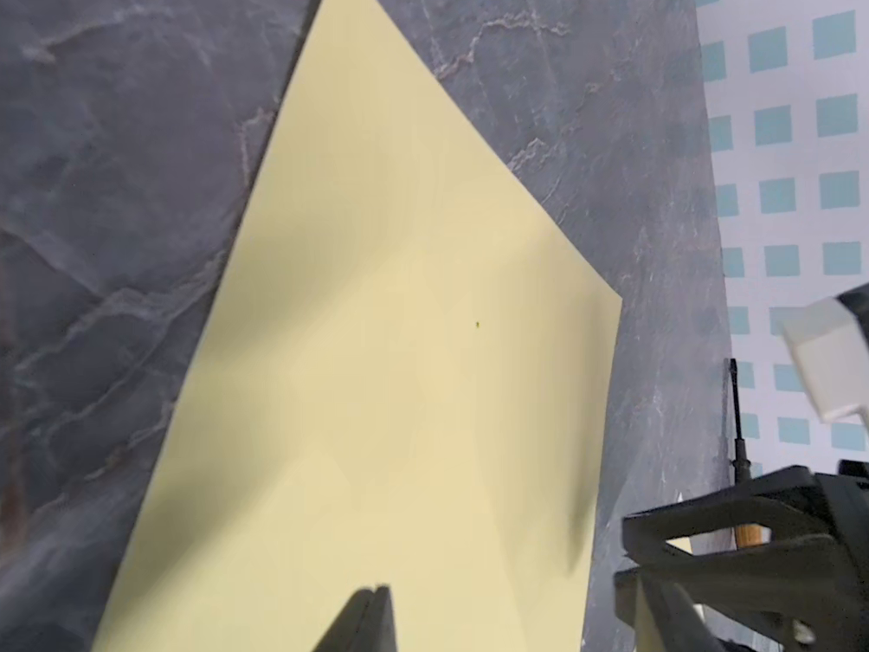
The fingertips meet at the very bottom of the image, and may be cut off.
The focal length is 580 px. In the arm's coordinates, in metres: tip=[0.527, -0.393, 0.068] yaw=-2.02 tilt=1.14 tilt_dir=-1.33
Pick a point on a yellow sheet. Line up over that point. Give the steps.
Yellow sheet: at (387, 436)
Spot straight below the gripper: (308, 579)
Error right in the picture ≈ 0.021 m
Error up in the picture ≈ 0.026 m
Picture right, in the arm's axes = (cos(yaw), sin(yaw)) = (cos(-2.02), sin(-2.02)) = (-0.434, -0.901)
Picture up, in the arm's axes = (-sin(yaw), cos(yaw)) = (0.901, -0.434)
Move = error right × picture right + error up × picture up = 0.021 × (-0.434, -0.901) + 0.026 × (0.901, -0.434) = (0.014, -0.030) m
Goal = tip + move = (0.527, -0.393) + (0.014, -0.030) = (0.541, -0.423) m
Length of the move = √(0.014² + (-0.030)²) = 0.033 m
Lined up before moving (within 0.02 m)? 0.033 ≥ 0.02, so no
